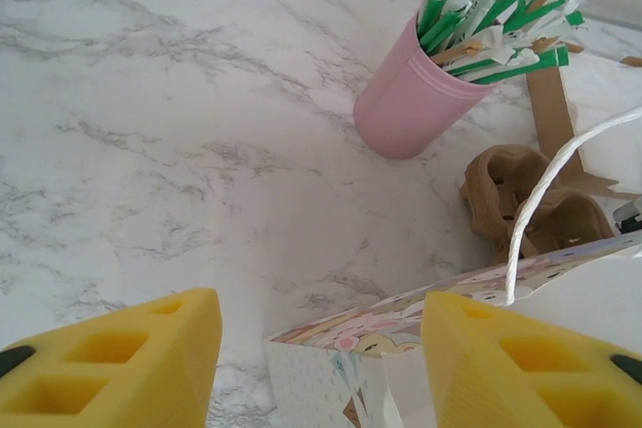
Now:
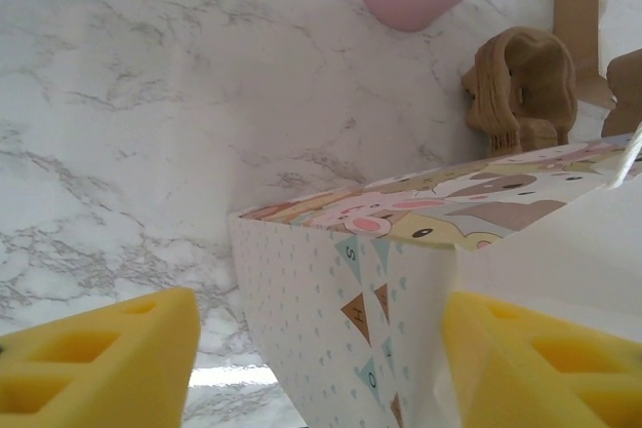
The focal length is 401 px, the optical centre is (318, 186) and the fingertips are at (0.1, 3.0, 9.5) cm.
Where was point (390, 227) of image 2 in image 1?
[357, 344]
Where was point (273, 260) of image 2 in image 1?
[297, 377]
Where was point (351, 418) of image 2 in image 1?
out of view
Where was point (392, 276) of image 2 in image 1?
[361, 380]
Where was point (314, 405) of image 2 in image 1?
out of view
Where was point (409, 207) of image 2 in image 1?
[378, 327]
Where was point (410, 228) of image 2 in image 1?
[366, 344]
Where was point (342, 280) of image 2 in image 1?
[339, 388]
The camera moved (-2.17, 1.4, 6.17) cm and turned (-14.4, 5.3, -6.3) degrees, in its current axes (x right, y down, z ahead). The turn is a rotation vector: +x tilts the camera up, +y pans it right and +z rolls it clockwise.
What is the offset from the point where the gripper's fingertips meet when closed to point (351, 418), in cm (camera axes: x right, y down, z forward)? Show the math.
Same point in image 1: out of view, so can't triangulate
Depth by eye ≈ 14.5 cm
Right of the camera = (x − centre x) × depth / focal length = (351 − 318) × 14.5 / 401 = 1.2 cm
Down from the camera = (y − centre y) × depth / focal length = (418 − 186) × 14.5 / 401 = 8.4 cm
From the fingertips = (right, down, depth) − fingertips = (1.2, 8.4, 14.5) − (0.1, 3.0, 9.5) = (1.1, 5.4, 5.0) cm
Would the fingertips close on that exact spot? no
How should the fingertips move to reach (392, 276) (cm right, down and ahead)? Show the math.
Same point in image 1: (361, 380)
Lens distortion: small
With the camera's turn undone = (361, 380) rotated by (14.4, -5.3, 6.3) degrees = (307, 268)
Parallax in x = 307 − 392 = -85 px
Pixels from centre = 307 − 318 = -11 px
Depth = (focal length × move right − pixels from centre × move ahead) / parallax = (401 × (-2.17) − (-11) × 6.17) / (-85) = (-870.17 − (-67.87)) / (-85) = -802.3 / (-85) = 9.4 cm
Right of the camera = (x − centre x) × depth / focal length = (392 − 318) × 9.4 / 401 = 1.7 cm
Down from the camera = (y − centre y) × depth / focal length = (276 − 186) × 9.4 / 401 = 2.1 cm
From the fingertips = (right, down, depth) − fingertips = (1.7, 2.1, 9.4) − (0.1, 3.0, 9.5) = (1.6, -0.9, -0.1) cm
Would the fingertips close on that exact spot? yes
